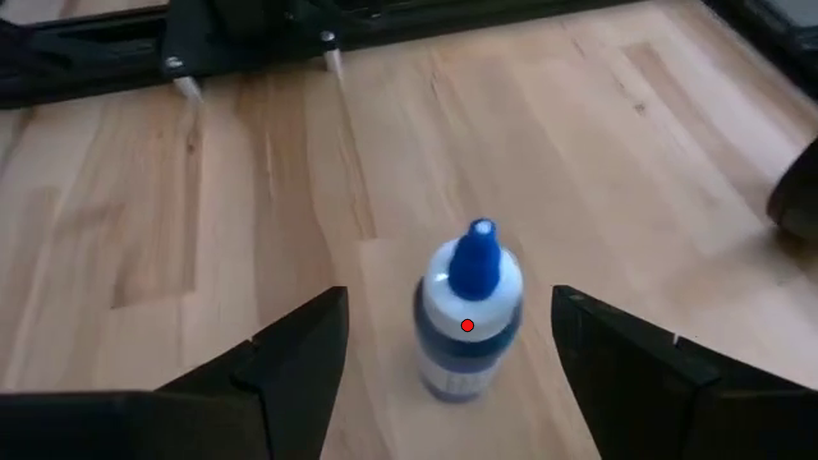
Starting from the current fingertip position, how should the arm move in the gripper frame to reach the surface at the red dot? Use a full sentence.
The gripper-frame move from the fingertips to the surface at the red dot is 0.3 cm to the right, 0.8 cm down and 0.2 cm forward.
